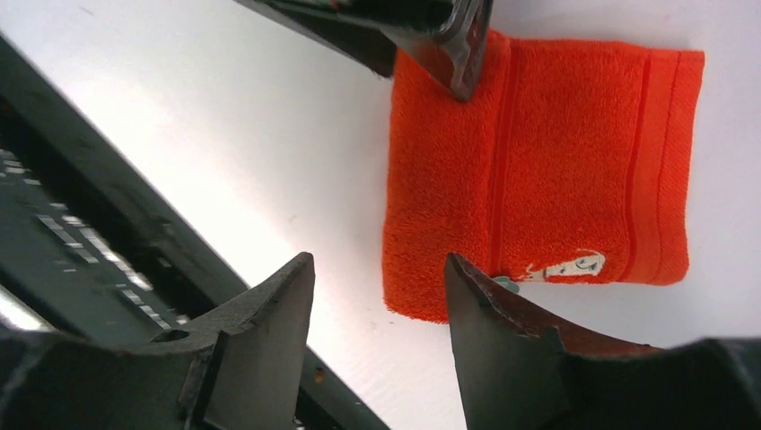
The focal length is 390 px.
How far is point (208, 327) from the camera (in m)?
0.078
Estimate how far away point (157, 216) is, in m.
0.186
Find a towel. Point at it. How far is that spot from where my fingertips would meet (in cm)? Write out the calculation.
Where the fingertips would meet: pixel (379, 259), depth ≈ 14.9 cm
Towel: pixel (540, 169), depth ≈ 18.9 cm
Ahead = object depth - fingertip depth = 18.9 - 14.9 = 4.0 cm
Right of the fingertips ≈ 7.8 cm
Down from the fingertips ≈ -3.9 cm
Distance = sqrt(ahead^2 + right^2 + down^2) = sqrt(4.0^2 + 7.8^2 + (-3.9)^2) = 9.6 cm
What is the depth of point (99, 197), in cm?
17.9
